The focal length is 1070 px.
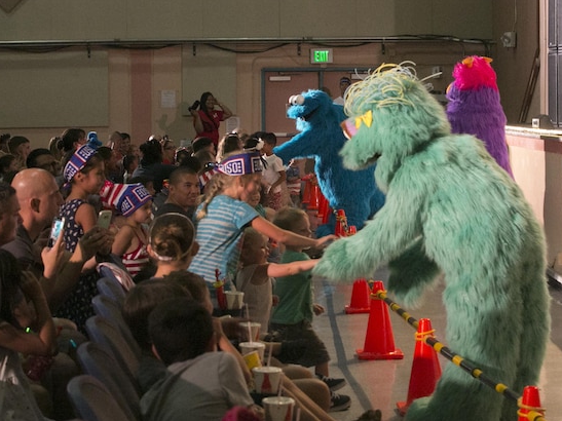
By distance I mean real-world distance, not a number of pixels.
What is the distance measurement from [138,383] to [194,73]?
584 inches

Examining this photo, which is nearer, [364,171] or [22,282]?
[22,282]

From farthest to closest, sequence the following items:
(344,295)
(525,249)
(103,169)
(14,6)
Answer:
(14,6) → (344,295) → (103,169) → (525,249)

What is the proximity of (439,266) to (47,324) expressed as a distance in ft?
6.59

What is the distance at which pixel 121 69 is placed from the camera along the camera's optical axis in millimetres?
18179

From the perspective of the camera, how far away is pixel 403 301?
5.18m

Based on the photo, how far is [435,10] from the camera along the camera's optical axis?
59.0 feet

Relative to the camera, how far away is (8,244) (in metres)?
4.76

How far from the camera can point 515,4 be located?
627 inches

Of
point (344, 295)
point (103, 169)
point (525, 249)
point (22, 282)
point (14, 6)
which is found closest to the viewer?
point (22, 282)

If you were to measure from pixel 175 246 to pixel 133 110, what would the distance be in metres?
13.9

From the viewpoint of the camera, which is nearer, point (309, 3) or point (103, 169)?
point (103, 169)

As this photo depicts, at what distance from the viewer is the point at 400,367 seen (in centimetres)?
638

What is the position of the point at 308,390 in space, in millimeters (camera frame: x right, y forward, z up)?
(116, 4468, -751)

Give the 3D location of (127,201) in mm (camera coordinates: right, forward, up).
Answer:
(-814, 5737, 47)

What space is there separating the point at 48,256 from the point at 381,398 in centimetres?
207

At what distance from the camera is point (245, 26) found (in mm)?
18039

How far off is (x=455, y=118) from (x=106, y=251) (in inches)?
152

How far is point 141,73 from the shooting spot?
1821cm

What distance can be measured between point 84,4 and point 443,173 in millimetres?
14201

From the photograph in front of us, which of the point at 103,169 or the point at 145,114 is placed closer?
the point at 103,169

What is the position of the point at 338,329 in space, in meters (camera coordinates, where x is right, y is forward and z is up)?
(0.40, 7.47, -0.83)

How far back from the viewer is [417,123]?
494 cm
